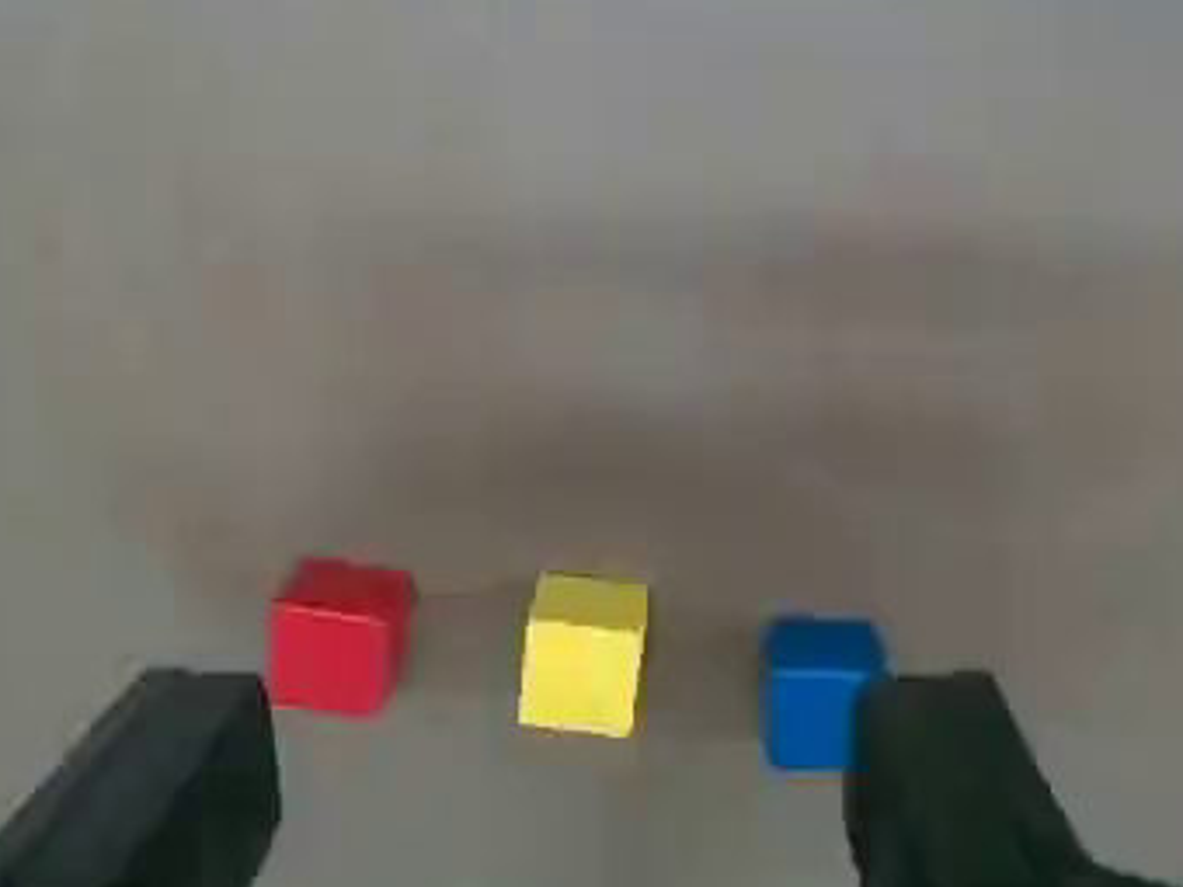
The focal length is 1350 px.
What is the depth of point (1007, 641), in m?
0.611
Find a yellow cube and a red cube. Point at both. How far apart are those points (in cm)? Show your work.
Yellow cube: pixel (589, 620), depth ≈ 57.1 cm
Red cube: pixel (342, 613), depth ≈ 56.1 cm
Difference across the image ≈ 10.3 cm
Depth difference = 57.1 - 56.1 = 1.0 cm
Total distance = √(difference across the image² + depth difference²) = √(10.3² + 1.0²) = 10.3 cm
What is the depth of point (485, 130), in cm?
56.9
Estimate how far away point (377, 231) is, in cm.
58.0
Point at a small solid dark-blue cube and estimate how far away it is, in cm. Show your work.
Position in the image: (822, 662)
Edges: (824, 620), (824, 770)
Size in the image = 770 - 620 = 150 px
True size ≈ 6.3 cm
Depth = focal length · true size / size in the image = 1350 · 6.3 / 150 = 56.7 cm
